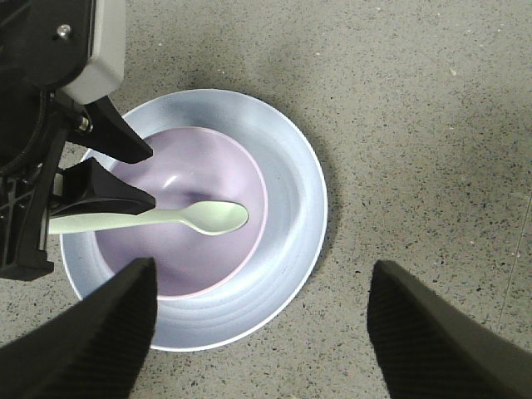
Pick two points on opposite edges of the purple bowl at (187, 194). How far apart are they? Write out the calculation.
Physical size ≈ 13.5 cm
Endpoints: (164, 299), (203, 128)
Size in the image = √((203 − 164)² + (299 − 128)²) = 175 px
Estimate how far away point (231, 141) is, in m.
0.323
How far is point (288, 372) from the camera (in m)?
0.301
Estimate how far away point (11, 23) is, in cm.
17.1
